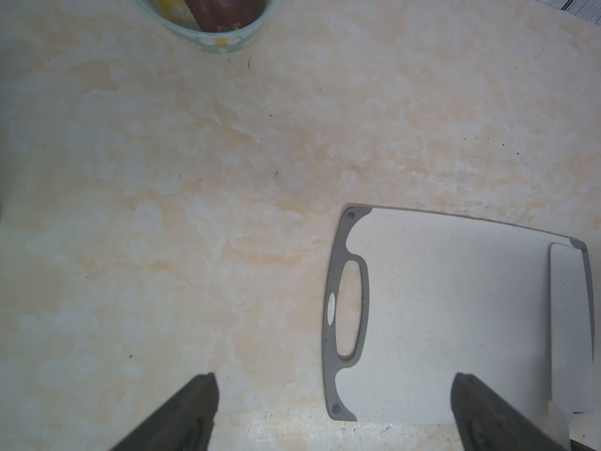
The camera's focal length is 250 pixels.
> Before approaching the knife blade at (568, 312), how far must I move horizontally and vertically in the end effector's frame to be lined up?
Move 30.2 cm to the right and 13.3 cm down.
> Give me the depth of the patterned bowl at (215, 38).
19.7 cm.
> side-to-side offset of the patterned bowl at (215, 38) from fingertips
Just about 8.5 cm to the left.
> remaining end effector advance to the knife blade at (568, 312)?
17.4 cm ahead.
